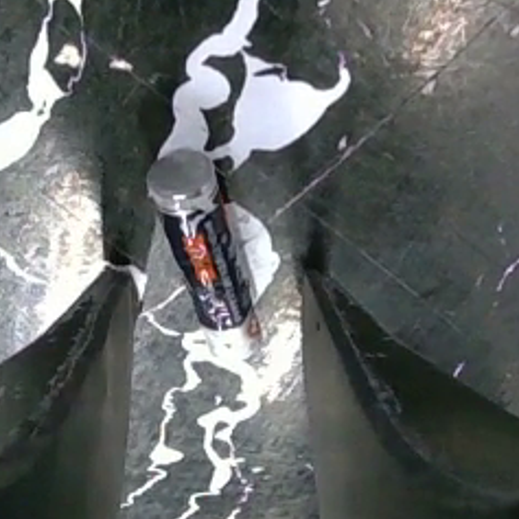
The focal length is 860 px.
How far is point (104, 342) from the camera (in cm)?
10.9
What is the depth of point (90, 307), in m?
0.124
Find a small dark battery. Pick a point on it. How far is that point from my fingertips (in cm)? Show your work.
Where the fingertips would meet: pixel (219, 294), depth ≈ 14.9 cm
Small dark battery: pixel (185, 185), depth ≈ 12.7 cm
Forward = object depth - fingertip depth = 12.7 - 14.9 = -2.2 cm
Right of the fingertips ≈ -0.5 cm
Down from the fingertips ≈ -1.9 cm
Distance = √(forward² + right² + down²) = √((-2.2)² + (-0.5)² + (-1.9)²) = 2.9 cm
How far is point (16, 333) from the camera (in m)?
0.159
